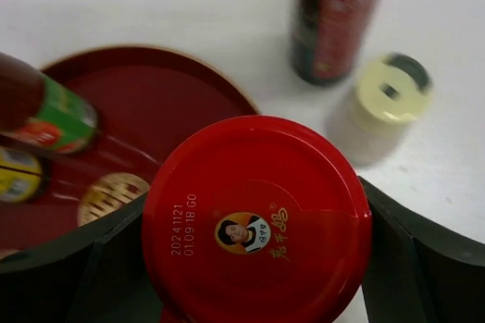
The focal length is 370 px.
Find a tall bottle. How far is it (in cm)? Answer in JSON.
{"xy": [25, 105], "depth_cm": 24.2}
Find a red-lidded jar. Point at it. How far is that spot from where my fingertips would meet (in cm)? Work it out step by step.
Where the fingertips would meet: at (264, 186), depth ~ 14.9 cm
Red-lidded jar: at (257, 233), depth ~ 9.8 cm
Ahead = object depth - fingertip depth = 9.8 - 14.9 = -5.1 cm
Right of the fingertips ~ 0.0 cm
Down from the fingertips ~ 0.6 cm
Total distance = sqrt(ahead**2 + right**2 + down**2) = sqrt((-5.1)**2 + 0.0**2 + 0.6**2) = 5.1 cm
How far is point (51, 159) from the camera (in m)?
0.333
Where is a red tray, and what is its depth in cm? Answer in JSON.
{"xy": [155, 96], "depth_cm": 34.5}
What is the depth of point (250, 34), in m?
0.359
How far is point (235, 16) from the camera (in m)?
0.365
